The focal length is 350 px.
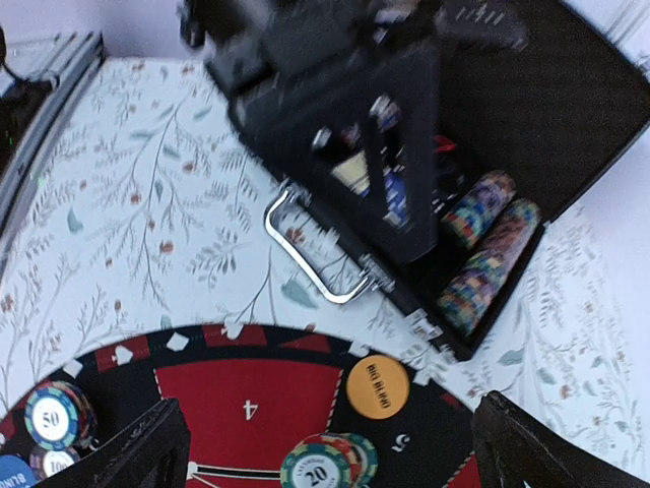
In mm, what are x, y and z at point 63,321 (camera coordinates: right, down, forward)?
(-197, 60, 202)

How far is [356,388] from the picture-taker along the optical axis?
23.5cm

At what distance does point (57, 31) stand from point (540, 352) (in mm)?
751

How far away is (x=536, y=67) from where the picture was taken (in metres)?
0.290

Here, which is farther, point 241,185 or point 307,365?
point 241,185

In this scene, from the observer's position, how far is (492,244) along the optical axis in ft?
0.944

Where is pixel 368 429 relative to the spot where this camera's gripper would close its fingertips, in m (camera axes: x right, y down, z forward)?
(0.029, 0.084, 0.132)

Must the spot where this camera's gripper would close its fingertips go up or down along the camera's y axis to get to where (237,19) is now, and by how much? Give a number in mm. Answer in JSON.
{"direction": "up", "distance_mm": 135}

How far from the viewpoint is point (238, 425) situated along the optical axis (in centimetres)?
20.5

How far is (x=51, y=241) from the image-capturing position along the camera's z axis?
0.739 feet

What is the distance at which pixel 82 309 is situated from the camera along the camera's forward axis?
0.693 feet

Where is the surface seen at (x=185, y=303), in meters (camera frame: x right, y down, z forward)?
(-0.104, 0.045, 0.238)

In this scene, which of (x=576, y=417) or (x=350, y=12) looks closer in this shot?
(x=350, y=12)

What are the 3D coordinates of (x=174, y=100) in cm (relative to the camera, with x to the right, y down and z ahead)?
(-16.4, -15.2, 32.7)

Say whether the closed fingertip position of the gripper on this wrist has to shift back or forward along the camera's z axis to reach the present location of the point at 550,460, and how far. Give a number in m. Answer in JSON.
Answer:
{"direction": "back", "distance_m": 0.039}

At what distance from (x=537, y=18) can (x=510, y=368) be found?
0.358 metres

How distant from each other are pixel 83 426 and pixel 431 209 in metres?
0.231

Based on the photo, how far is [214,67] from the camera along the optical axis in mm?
92

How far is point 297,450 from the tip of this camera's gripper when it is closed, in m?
0.102

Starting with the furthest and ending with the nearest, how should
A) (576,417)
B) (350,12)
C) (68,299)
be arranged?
(576,417)
(68,299)
(350,12)

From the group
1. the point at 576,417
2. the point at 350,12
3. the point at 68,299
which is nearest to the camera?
the point at 350,12

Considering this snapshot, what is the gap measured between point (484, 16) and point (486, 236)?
0.219m

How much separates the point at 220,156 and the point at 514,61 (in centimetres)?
32.4

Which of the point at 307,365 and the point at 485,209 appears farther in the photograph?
the point at 485,209

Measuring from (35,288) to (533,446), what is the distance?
314 mm

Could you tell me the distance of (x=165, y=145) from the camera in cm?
29.7

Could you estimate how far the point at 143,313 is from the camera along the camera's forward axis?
22.5cm
